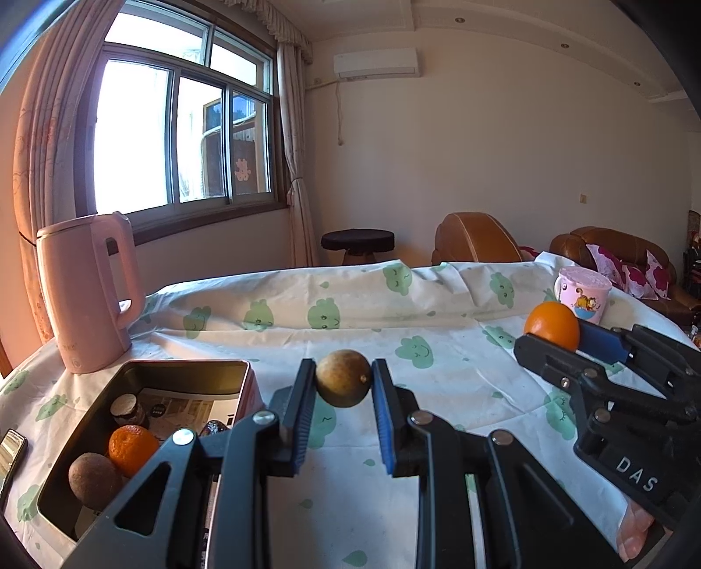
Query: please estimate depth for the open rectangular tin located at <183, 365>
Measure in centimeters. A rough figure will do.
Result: About 22 cm
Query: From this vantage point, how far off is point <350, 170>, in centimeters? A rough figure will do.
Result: About 230 cm
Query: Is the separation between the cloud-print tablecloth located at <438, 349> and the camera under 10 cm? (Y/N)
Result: N
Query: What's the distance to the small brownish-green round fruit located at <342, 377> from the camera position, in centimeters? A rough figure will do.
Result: About 10 cm
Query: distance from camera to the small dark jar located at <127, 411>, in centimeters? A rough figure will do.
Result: About 16 cm
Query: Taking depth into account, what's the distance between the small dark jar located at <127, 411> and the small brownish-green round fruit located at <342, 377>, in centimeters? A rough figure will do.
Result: About 21 cm
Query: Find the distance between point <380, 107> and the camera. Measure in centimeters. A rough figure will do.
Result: About 199 cm
